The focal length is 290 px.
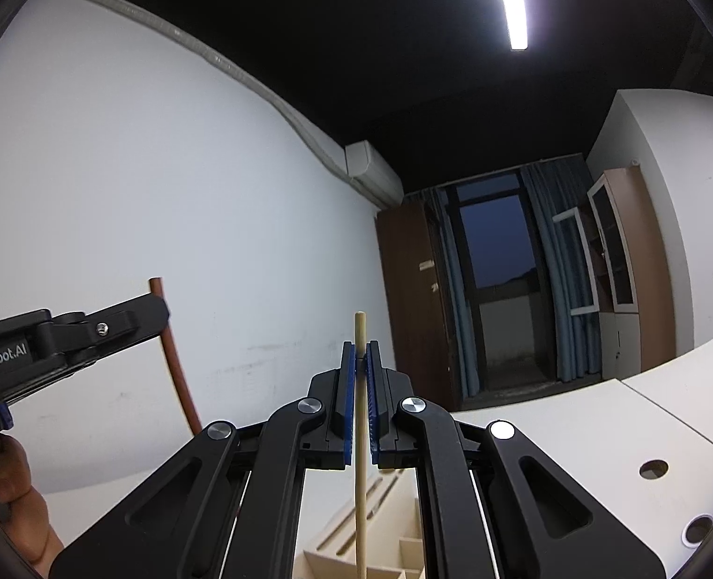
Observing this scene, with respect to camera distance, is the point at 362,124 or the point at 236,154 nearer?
the point at 236,154

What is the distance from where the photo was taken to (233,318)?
0.992 metres

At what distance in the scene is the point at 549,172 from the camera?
2.563 metres

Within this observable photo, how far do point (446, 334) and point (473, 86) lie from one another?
2.092 metres

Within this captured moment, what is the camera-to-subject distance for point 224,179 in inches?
41.39

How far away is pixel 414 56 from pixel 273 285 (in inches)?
74.42

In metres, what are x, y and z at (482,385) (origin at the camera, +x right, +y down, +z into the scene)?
(1.445, 1.116, 2.971)

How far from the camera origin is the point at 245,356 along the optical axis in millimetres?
1010

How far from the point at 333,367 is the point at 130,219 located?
1217 mm

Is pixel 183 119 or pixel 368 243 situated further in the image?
pixel 368 243

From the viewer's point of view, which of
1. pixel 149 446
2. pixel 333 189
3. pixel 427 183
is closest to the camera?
pixel 149 446

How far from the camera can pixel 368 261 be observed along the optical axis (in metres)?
2.229

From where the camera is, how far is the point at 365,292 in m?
2.082

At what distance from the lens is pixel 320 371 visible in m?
1.419

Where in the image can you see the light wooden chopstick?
(361, 453)

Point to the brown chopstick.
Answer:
(177, 368)

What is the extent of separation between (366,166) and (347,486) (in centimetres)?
212.5

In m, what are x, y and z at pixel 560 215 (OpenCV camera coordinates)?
(2.157, -0.767, 2.423)

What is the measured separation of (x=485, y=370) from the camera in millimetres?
3021
